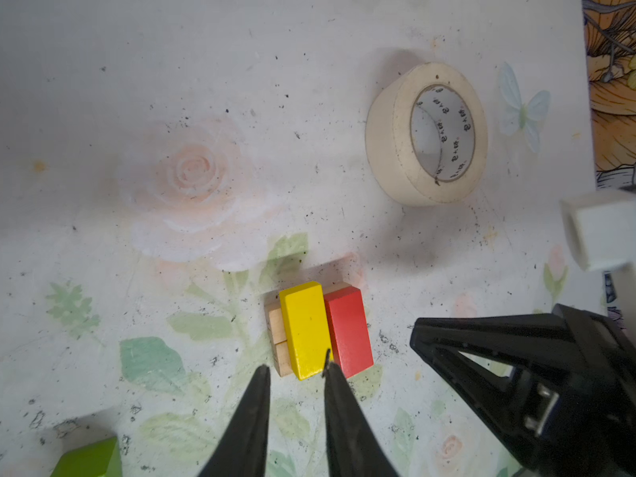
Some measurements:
how far apart the red bar at (348, 330) and the tape roll at (427, 134) Around 203 mm
between the yellow bar at (305, 328) and the tape roll at (427, 134) which is further from camera The tape roll
I want to know how far the red bar at (348, 330) is from the camera. Around 213 mm
